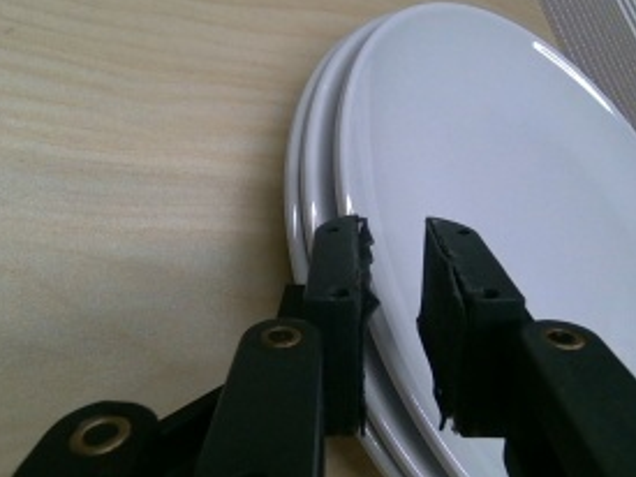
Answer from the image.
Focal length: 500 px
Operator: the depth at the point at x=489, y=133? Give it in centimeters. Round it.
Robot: approximately 19 cm
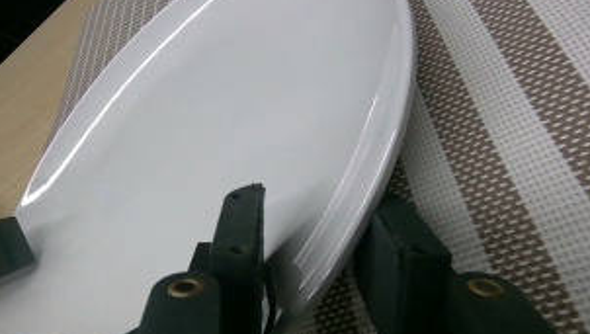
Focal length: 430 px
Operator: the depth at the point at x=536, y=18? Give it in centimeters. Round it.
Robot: approximately 12 cm
